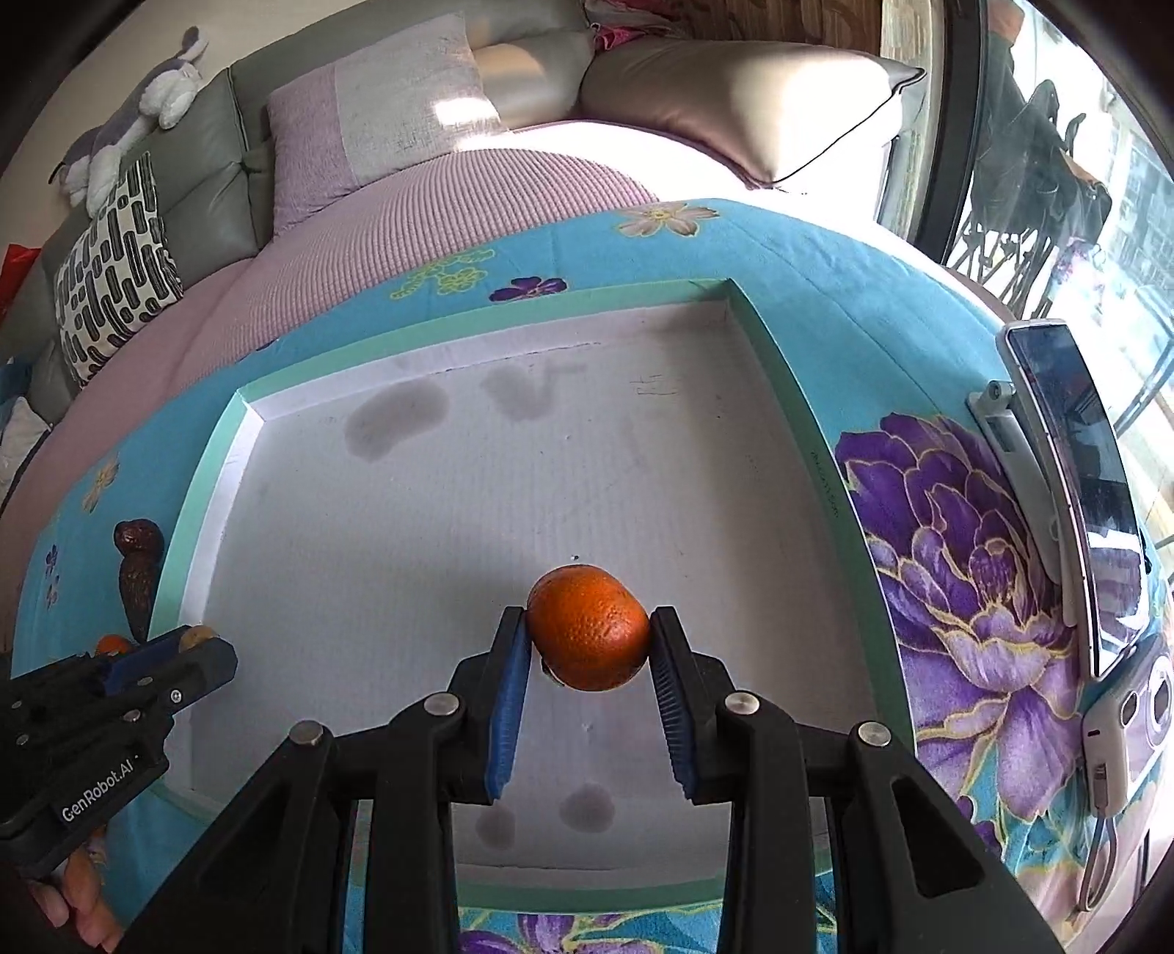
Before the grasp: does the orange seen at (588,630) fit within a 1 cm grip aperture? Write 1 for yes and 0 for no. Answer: 0
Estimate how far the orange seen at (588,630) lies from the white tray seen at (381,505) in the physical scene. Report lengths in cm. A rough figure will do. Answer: About 12 cm.
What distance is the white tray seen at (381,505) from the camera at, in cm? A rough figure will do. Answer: About 18 cm.
